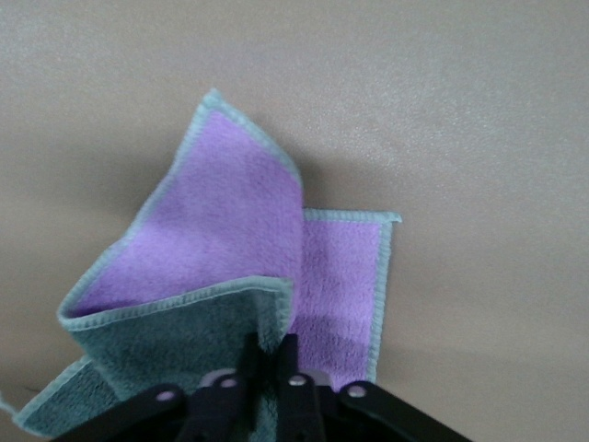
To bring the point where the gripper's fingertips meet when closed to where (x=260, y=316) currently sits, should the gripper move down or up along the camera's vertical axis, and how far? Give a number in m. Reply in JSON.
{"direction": "up", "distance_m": 0.020}

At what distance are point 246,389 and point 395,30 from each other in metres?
0.145

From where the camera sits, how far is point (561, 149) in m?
0.146

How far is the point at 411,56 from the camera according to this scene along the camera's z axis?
143 millimetres

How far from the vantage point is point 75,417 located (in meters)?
0.169

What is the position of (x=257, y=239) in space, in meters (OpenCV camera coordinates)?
(-0.017, 0.008, 0.156)

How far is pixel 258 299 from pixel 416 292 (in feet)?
0.236

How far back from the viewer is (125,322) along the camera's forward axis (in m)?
0.154

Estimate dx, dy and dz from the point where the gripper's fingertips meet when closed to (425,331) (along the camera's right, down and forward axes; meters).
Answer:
(0.071, -0.009, 0.002)

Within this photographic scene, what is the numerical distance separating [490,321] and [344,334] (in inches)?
2.64

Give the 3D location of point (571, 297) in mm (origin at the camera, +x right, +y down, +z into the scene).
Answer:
(123, 34, 158)

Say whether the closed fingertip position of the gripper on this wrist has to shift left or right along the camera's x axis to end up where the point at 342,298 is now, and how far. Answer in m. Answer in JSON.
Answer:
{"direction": "right", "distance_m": 0.032}

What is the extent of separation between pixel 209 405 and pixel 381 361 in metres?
0.094

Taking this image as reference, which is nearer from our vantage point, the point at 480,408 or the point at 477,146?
the point at 477,146

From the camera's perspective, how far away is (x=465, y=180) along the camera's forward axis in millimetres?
151

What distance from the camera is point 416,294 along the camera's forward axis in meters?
0.162

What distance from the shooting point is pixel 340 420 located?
10.6cm

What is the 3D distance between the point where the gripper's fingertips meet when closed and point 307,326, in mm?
20

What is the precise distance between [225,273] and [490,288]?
0.119 m

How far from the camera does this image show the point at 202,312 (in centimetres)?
15.3

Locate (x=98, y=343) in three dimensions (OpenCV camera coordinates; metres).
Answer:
(-0.087, 0.053, 0.155)

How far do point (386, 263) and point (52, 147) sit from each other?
6.29 inches

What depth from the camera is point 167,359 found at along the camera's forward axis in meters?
0.158
